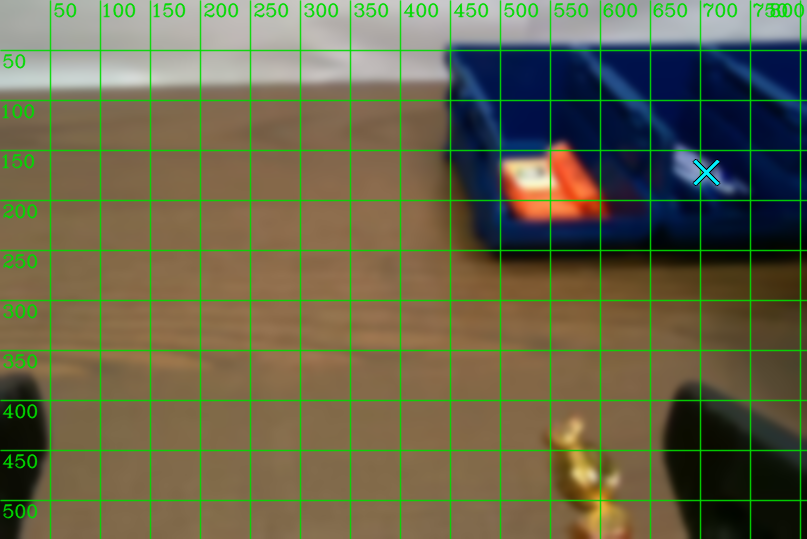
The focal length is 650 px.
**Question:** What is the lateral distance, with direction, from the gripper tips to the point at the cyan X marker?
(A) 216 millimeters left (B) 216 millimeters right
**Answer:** (B)

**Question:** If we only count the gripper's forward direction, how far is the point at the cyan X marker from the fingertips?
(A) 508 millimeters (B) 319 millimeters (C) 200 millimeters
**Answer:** (B)

